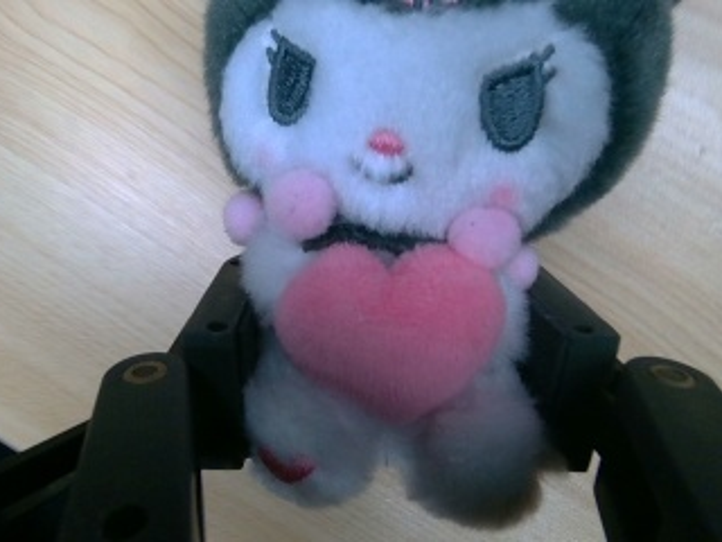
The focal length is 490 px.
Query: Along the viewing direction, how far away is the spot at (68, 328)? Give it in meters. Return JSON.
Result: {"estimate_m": 0.157}
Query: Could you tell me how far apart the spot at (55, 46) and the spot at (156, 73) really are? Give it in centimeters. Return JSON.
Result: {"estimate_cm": 3.3}
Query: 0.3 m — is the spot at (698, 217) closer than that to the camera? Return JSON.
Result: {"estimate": true}
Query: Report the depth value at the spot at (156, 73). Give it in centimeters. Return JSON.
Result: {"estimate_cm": 14.3}
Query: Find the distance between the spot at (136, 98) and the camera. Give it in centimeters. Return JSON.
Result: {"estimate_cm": 14.4}
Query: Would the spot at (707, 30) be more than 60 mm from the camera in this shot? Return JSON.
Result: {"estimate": true}
